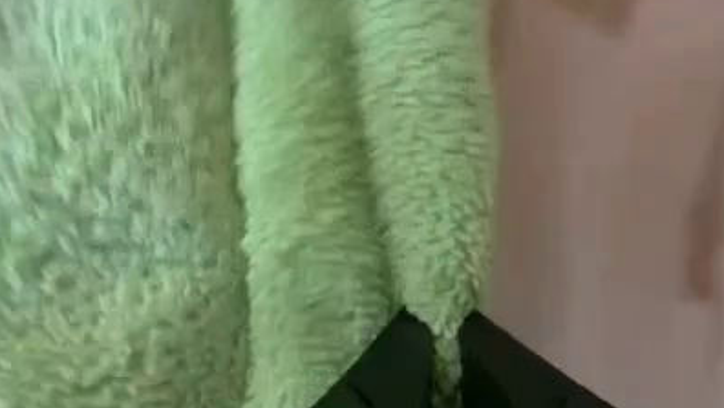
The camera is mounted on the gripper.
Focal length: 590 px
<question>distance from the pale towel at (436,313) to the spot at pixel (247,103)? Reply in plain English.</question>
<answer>Looks like 2.0 inches.</answer>
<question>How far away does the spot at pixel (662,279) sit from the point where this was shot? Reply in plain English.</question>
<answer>That's 6.1 inches.</answer>
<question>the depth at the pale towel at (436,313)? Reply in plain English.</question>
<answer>The camera is 3.7 inches from the pale towel at (436,313).</answer>
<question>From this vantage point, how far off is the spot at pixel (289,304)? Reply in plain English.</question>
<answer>Somewhere near 4.1 inches.</answer>
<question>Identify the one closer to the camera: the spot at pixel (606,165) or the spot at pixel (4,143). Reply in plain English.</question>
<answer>The spot at pixel (4,143) sits closer.</answer>
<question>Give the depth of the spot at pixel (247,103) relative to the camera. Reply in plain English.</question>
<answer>It's roughly 4.3 inches from the lens.</answer>
